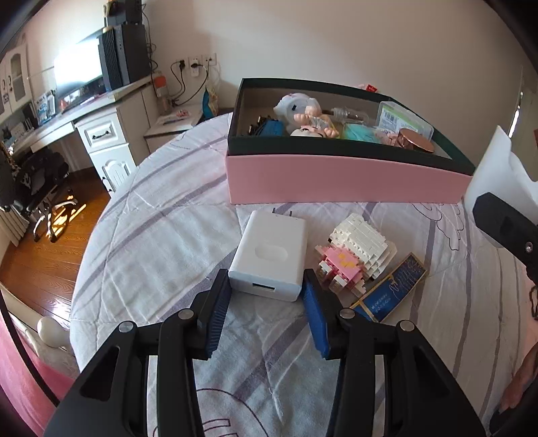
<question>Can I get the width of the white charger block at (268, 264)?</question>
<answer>3.8 centimeters</answer>
